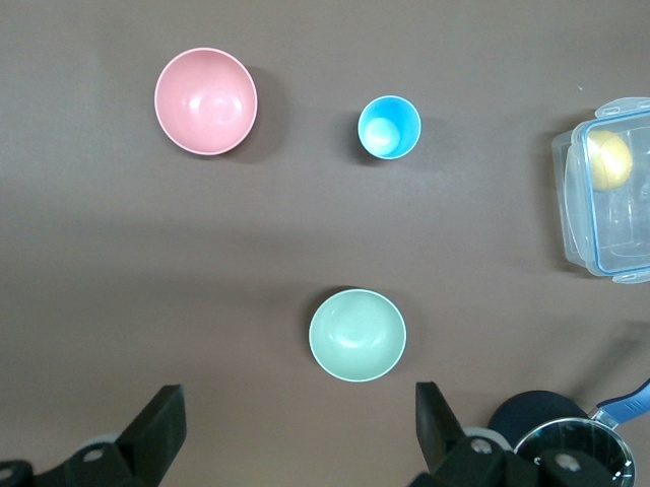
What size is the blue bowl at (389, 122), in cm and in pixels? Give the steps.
Real size ≈ 8.3 cm
Edges: (389, 95), (389, 158)
Apparent size = 158 − 95 = 63 px
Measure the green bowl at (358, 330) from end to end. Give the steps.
Real size ≈ 14.2 cm
Edges: (309, 335), (405, 335)
Apparent size = 405 − 309 = 96 px
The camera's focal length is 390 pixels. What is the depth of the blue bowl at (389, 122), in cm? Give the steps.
Depth = focal length × real size / apparent size = 390 × 8.3 / 63 = 51.4 cm
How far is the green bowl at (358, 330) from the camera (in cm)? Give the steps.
Depth = focal length × real size / apparent size = 390 × 14.2 / 96 = 57.7 cm
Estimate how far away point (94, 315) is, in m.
0.604
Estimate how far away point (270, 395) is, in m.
0.618
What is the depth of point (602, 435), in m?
0.509
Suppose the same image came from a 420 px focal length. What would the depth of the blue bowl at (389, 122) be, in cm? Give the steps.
Depth = focal length × real size / apparent size = 420 × 8.3 / 63 = 55.3 cm
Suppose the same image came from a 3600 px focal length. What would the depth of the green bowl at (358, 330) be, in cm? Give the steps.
Depth = focal length × real size / apparent size = 3600 × 14.2 / 96 = 532.5 cm
